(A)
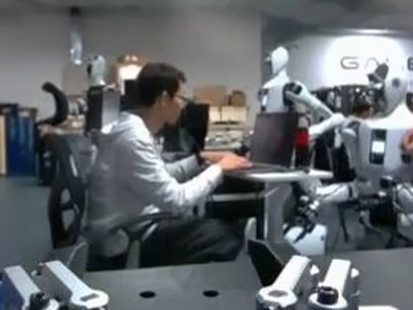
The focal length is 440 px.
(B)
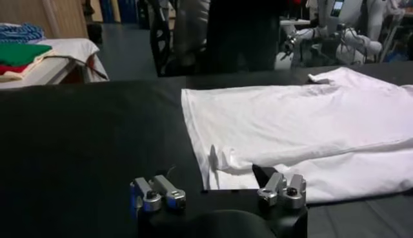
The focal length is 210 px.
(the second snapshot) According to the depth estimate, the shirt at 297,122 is 0.39 metres from the camera.
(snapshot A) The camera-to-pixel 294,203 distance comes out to 2.27 metres.
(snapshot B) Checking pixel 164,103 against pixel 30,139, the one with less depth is pixel 30,139.
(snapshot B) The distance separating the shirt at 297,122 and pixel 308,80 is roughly 0.23 metres.
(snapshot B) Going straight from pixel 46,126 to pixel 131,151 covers 0.18 metres.
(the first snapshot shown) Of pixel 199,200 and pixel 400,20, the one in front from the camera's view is pixel 199,200.
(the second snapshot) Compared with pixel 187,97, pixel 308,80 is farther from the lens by 0.10 metres.
